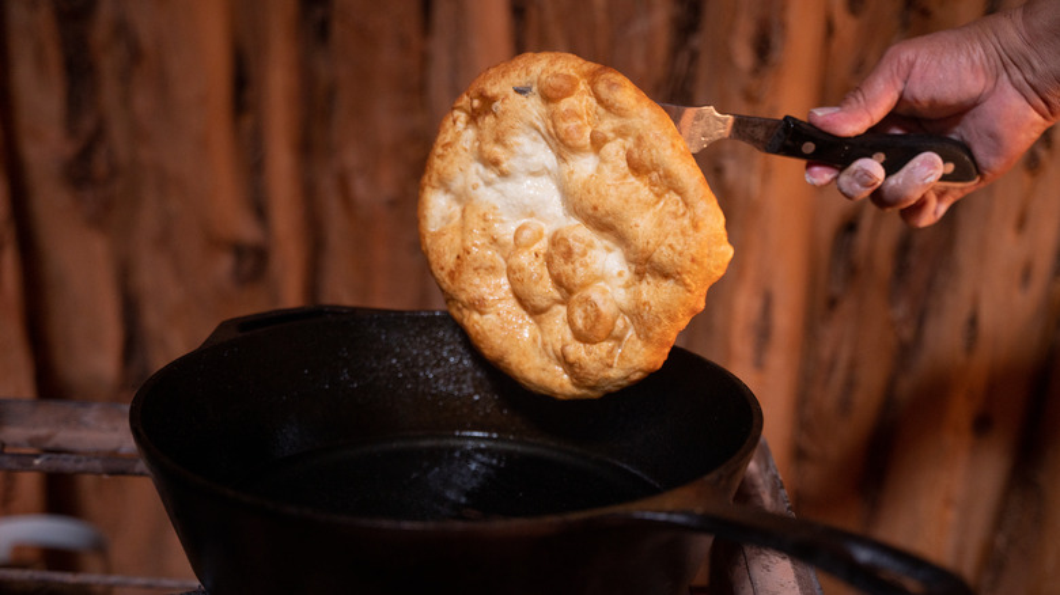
[INFO] the golden brown fry bread at 568,224 → the spot at 534,40 length: 29 cm.
[INFO] the golden brown fry bread depth estimate: 56 cm.
[INFO] camera range to the spot at 242,166: 83 cm.
[INFO] depth to the spot at 534,40: 81 cm.
[INFO] camera proximity the spot at 90,250 vs the spot at 514,178: The spot at 514,178.
[INFO] real distance the spot at 90,250 to the spot at 514,178: 40 cm.
